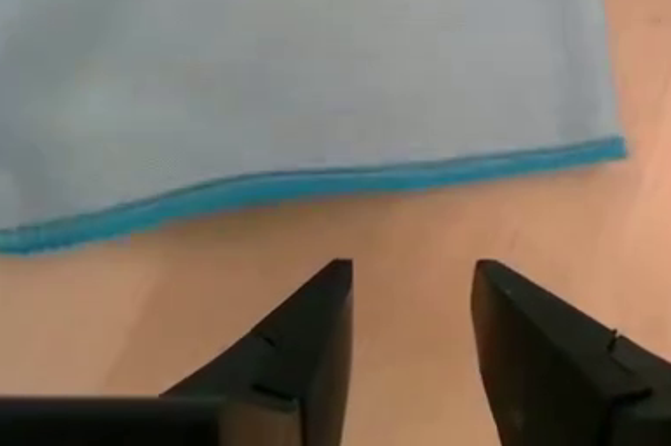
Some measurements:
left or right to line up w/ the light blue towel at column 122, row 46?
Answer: left
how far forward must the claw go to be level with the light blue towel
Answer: 2 cm
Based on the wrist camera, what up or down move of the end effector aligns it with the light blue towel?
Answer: 4 cm up
